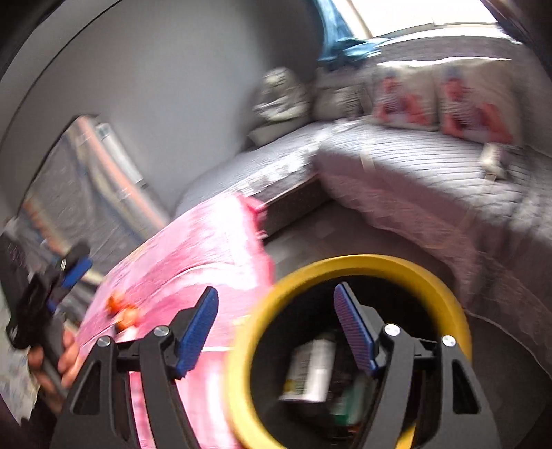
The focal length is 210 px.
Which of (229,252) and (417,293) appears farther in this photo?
(229,252)

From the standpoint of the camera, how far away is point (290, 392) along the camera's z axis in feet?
0.785

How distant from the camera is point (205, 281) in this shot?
0.352 meters

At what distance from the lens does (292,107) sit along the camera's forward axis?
1596 mm

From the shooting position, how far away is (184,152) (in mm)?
1765

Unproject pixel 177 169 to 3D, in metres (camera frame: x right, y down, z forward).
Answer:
(-0.942, -0.629, 1.813)

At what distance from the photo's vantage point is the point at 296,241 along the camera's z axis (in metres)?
1.225

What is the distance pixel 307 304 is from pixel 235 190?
90.3 cm

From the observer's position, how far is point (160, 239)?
606mm

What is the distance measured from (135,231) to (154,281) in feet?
4.376

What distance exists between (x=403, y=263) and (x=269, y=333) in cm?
20.2

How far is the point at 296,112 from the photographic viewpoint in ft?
5.264

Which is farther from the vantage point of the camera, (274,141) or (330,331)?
(274,141)

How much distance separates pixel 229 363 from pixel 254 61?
2.231 meters

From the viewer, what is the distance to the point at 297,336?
0.304 meters

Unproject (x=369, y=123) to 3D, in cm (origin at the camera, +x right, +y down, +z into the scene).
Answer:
(51.1, -60.9, 96.7)

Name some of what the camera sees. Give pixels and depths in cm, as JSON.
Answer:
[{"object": "white medicine box", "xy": [309, 371], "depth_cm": 24.9}, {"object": "yellow bin", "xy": [442, 289], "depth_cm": 16.7}]

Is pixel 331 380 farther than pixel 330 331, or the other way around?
pixel 330 331
